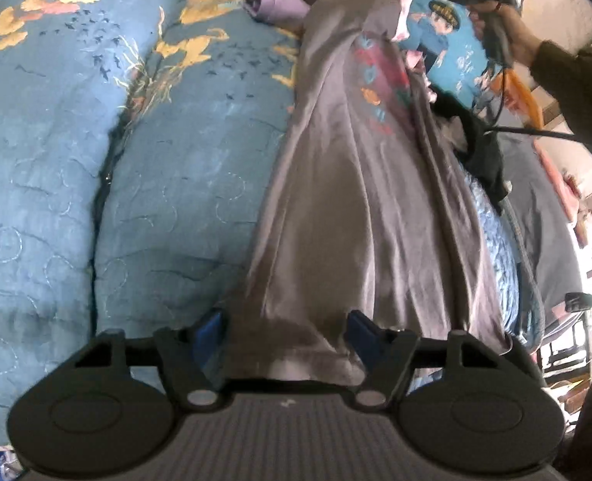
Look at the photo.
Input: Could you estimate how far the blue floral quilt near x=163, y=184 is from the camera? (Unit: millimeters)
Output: Roughly 190mm.
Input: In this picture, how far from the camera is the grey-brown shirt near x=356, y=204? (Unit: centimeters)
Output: Roughly 22.2cm.
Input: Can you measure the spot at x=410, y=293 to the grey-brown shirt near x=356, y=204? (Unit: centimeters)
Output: Roughly 8.5cm.
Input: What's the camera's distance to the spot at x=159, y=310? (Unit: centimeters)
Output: Roughly 15.8cm.
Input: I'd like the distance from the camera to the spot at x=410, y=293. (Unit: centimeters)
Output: Roughly 22.7cm.
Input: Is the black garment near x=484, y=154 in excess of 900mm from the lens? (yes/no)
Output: No.
